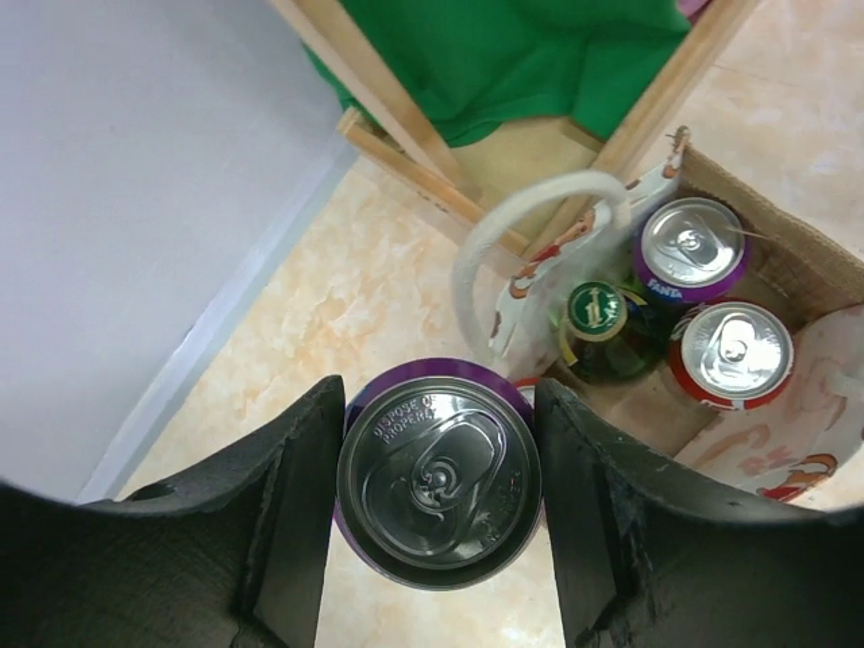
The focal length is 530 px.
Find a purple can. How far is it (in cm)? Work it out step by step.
Pixel: (691, 253)
Edge pixels: (677, 200), (702, 301)
Span in pixels = √((702 − 677)² + (301 − 200)²) = 104 px
True span ≈ 6.1 cm
Distance from the camera = focal length × true span / span in pixels = 530 × 6.1 / 104 = 31.1 cm
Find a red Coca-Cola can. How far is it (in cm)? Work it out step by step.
Pixel: (731, 347)
Edge pixels: (731, 300), (731, 409)
Span in pixels = 409 − 300 = 109 px
True span ≈ 6.1 cm
Distance from the camera = focal length × true span / span in pixels = 530 × 6.1 / 109 = 29.7 cm
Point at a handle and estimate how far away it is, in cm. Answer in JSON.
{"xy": [591, 182], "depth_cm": 22.6}
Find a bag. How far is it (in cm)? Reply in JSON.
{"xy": [758, 465], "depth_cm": 28.1}
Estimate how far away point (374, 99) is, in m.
0.310
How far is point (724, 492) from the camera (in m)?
0.074
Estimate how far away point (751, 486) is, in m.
0.264
